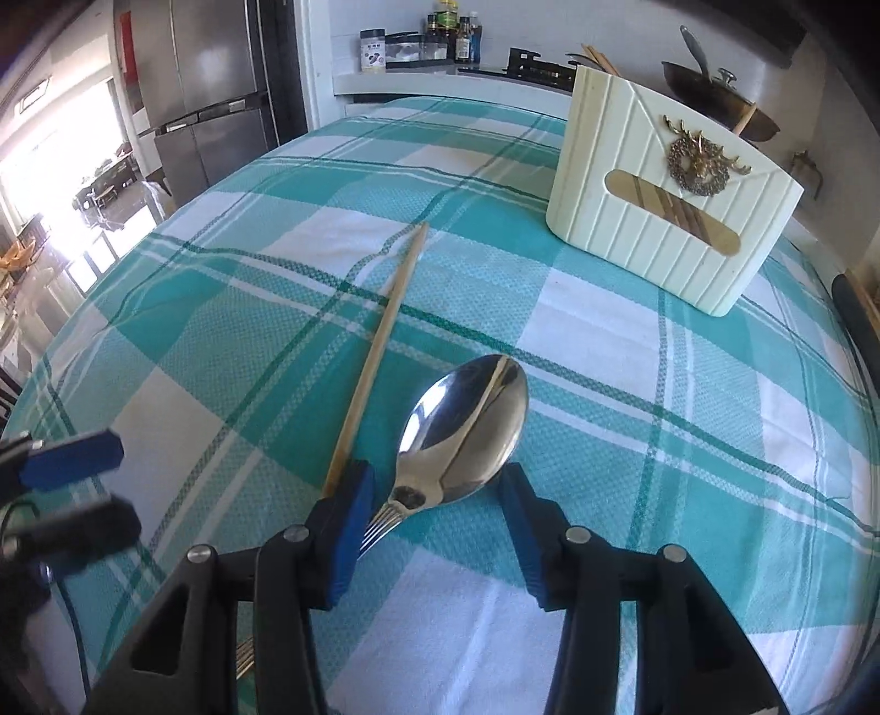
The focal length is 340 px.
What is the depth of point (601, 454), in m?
0.128
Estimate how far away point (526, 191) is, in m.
0.248
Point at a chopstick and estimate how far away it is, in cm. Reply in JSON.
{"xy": [371, 366], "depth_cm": 14.9}
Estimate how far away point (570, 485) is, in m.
0.121
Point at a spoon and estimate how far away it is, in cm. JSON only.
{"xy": [462, 430], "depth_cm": 11.0}
